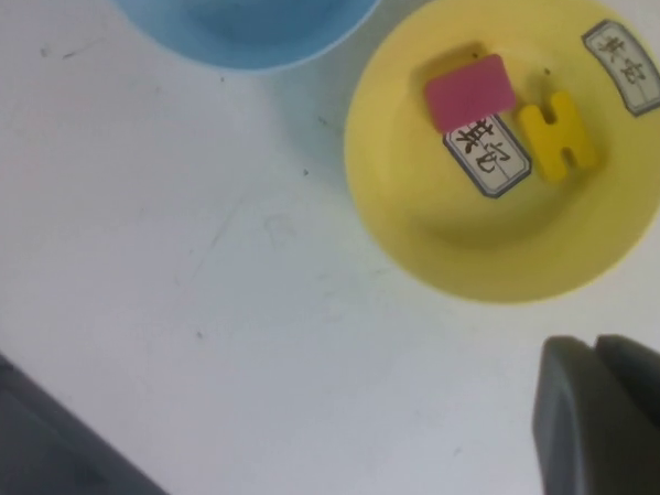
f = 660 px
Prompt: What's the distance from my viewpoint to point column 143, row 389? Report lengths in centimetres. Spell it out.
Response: thirty-two centimetres

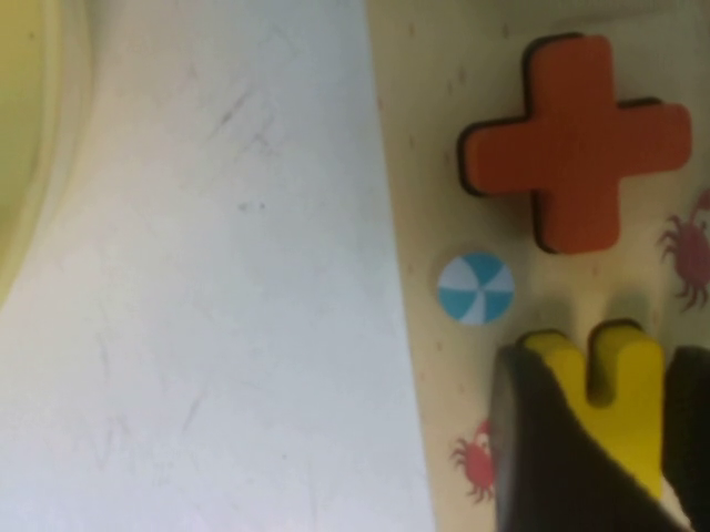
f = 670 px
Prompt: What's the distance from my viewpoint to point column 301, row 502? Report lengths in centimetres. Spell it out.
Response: thirteen centimetres

